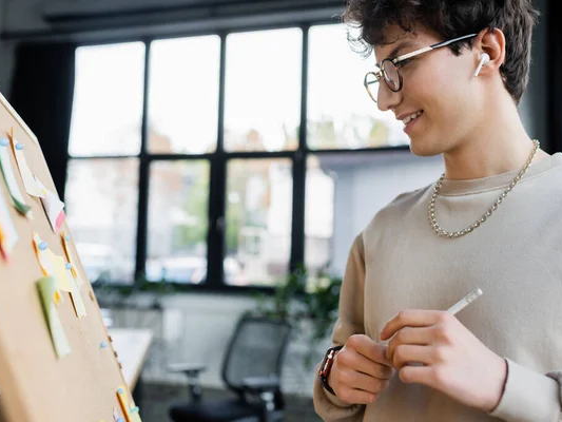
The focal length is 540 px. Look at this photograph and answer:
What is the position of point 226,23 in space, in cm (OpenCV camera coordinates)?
(-47, -160, 462)

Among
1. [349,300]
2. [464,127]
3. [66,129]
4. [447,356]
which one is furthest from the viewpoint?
[66,129]

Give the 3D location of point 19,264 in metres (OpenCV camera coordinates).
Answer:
(-0.26, 0.05, 0.53)

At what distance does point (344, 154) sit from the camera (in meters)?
4.34

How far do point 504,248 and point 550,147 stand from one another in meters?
2.75

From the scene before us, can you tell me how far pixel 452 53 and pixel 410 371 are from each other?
50 cm

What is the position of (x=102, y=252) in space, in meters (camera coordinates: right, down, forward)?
(-1.62, 0.38, 4.94)

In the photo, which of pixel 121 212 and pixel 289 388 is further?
pixel 121 212

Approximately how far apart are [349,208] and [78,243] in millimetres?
2530

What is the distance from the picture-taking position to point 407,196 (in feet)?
3.44

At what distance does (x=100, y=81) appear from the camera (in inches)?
199

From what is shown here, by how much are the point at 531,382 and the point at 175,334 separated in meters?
4.03

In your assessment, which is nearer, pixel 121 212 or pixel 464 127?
pixel 464 127

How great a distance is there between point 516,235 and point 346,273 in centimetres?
36

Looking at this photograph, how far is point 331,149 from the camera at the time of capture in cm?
435

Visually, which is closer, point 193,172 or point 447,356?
point 447,356

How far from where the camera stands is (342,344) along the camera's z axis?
1020 millimetres

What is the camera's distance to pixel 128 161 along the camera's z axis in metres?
4.92

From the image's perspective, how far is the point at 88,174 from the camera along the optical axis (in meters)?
5.03

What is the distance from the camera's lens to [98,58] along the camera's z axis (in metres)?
5.06

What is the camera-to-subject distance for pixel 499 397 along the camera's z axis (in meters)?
0.65

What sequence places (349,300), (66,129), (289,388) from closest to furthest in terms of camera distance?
(349,300) < (289,388) < (66,129)

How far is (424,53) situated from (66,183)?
4.70m
